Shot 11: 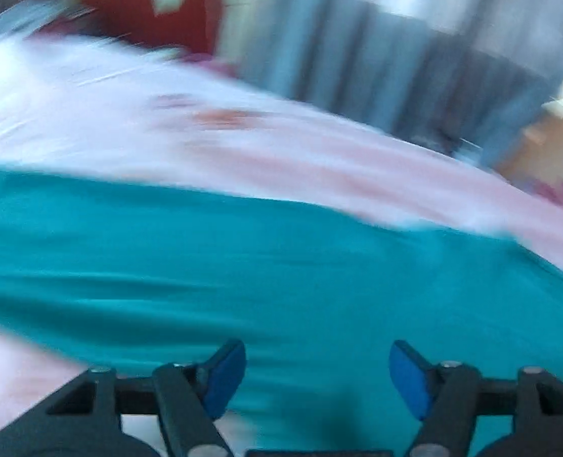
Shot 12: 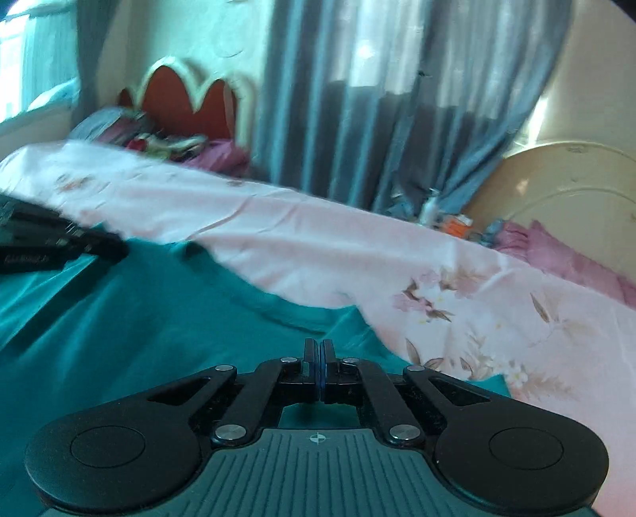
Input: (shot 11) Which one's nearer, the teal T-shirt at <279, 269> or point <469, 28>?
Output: Comparing how far the teal T-shirt at <279, 269> and point <469, 28> are from the camera, the nearer is the teal T-shirt at <279, 269>.
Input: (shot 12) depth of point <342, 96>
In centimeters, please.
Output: The estimated depth of point <342, 96> from the camera is 116.7 cm.
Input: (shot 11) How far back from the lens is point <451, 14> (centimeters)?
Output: The camera is separated from point <451, 14> by 112.4 cm.
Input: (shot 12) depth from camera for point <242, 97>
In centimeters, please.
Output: From the look of it, point <242, 97> is 133.1 cm from the camera.
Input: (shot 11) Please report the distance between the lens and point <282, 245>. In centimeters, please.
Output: Seen from the camera, point <282, 245> lies at a depth of 24.3 cm.
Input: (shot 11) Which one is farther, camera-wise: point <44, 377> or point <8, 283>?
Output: Comparing point <8, 283> and point <44, 377>, the more distant object is point <8, 283>.
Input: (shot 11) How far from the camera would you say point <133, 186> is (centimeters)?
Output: Point <133, 186> sits 25.8 cm from the camera.
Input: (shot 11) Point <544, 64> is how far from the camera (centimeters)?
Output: The camera sees point <544, 64> at a depth of 109.4 cm.
